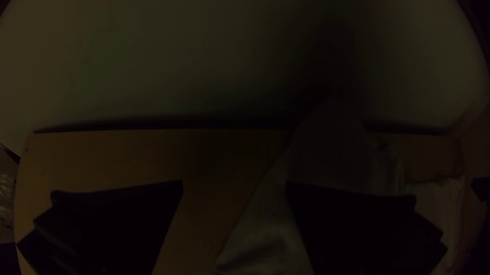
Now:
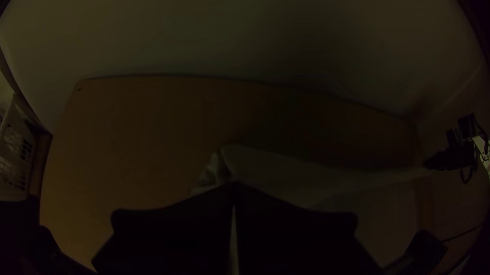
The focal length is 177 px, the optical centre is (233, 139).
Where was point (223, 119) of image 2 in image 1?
[231, 233]
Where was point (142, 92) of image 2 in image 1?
[83, 162]
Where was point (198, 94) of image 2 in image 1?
[173, 167]
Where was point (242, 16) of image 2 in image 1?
out of view
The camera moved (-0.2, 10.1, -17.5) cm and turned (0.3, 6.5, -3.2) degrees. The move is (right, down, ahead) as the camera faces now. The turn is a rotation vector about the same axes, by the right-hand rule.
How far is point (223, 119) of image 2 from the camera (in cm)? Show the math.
Same point in image 1: (231, 233)
Lens distortion: too large to triangulate
Depth by eye: about 28.9 cm
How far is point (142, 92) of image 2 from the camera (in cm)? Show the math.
Same point in image 1: (83, 162)
Lens distortion: too large to triangulate
Depth by eye: about 28.8 cm
